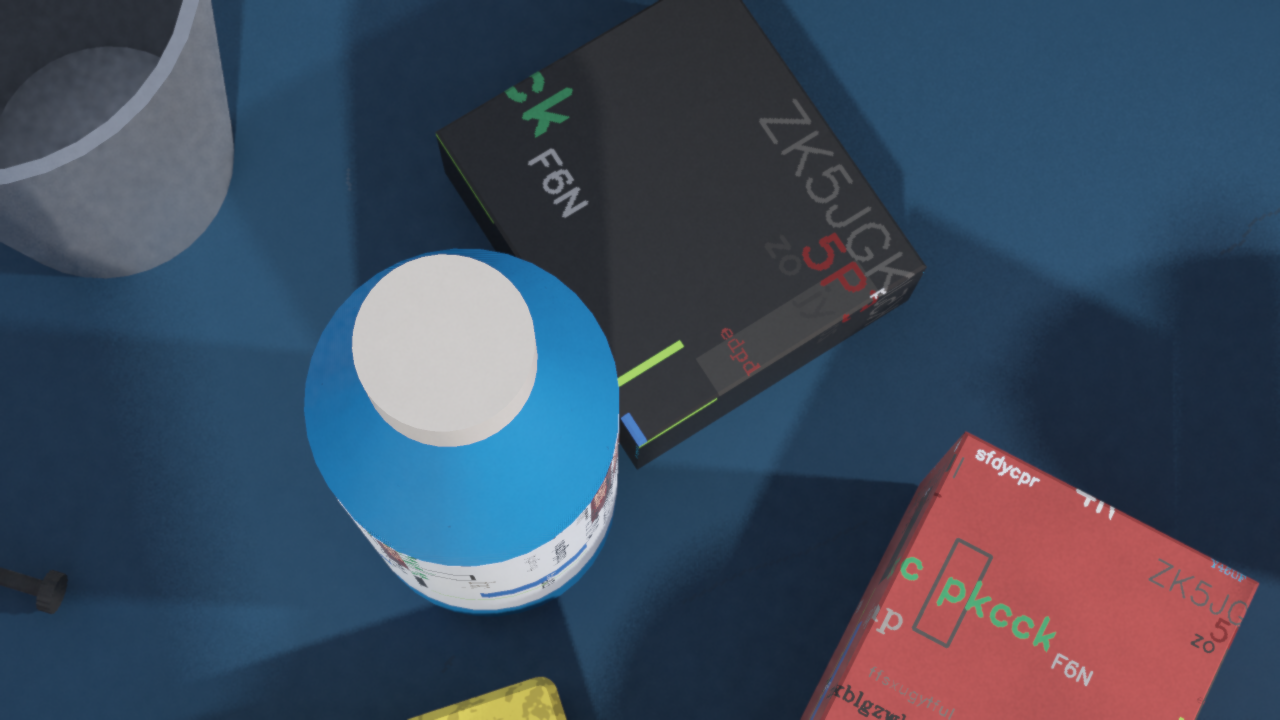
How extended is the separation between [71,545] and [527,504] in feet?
0.509

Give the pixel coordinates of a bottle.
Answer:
(469, 427)

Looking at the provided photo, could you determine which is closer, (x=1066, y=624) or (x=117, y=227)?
(x=1066, y=624)

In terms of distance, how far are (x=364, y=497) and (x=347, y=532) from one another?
0.109 m

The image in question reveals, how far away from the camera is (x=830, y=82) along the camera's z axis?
50.1 cm

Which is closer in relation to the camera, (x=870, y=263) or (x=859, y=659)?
(x=859, y=659)

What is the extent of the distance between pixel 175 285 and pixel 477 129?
0.277ft

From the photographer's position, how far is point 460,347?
1.096 ft

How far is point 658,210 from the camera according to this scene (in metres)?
0.460

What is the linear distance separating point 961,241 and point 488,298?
187mm

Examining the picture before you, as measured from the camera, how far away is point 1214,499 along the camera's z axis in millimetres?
478

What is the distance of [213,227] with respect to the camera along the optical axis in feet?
1.605

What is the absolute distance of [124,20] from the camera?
482 millimetres

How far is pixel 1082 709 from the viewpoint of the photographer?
403 mm

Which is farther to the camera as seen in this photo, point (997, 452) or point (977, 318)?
point (977, 318)

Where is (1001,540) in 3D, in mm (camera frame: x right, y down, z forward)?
(73, 36, 411)

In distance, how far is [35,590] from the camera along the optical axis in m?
0.462

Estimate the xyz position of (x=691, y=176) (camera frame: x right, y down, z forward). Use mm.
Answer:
(12, -42, 462)
